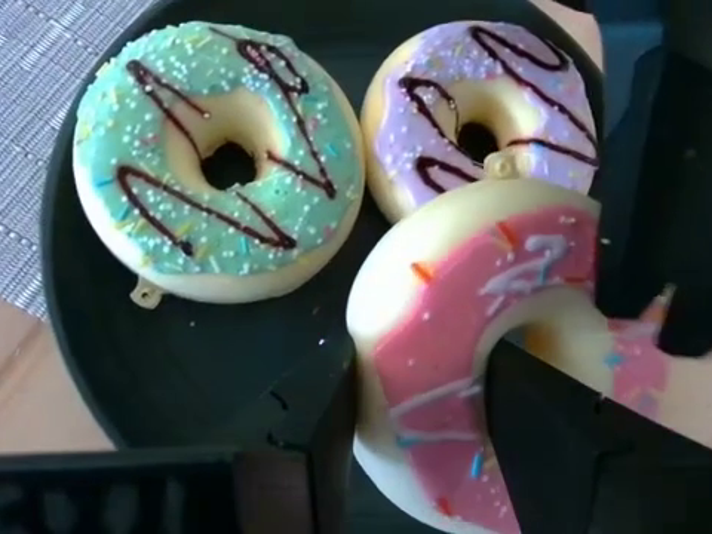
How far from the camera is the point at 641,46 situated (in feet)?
0.275

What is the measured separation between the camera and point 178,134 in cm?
13.6

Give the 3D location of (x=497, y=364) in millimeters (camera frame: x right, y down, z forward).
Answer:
(27, 19, 91)

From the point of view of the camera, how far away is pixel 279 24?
16.9 cm

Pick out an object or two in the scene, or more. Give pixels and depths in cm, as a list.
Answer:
- black plate (186,387): 14.5 cm
- pink donut (473,318): 8.8 cm
- green donut (217,155): 15.2 cm

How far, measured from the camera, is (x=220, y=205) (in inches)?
5.33

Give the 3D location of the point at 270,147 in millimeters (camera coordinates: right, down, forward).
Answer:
(-25, -35, 144)

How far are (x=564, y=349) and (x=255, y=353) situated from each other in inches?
3.79

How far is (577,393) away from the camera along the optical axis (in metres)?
0.075

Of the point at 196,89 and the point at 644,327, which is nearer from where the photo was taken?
the point at 644,327

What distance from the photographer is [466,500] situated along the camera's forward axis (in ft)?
0.319

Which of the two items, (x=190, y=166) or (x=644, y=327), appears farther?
(x=190, y=166)

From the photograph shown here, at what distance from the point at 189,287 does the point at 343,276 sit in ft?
0.172

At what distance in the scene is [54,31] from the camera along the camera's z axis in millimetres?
171

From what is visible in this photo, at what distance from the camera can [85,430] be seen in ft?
0.513

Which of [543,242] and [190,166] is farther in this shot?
[190,166]

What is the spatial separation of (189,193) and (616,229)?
0.106 metres

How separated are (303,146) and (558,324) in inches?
3.37
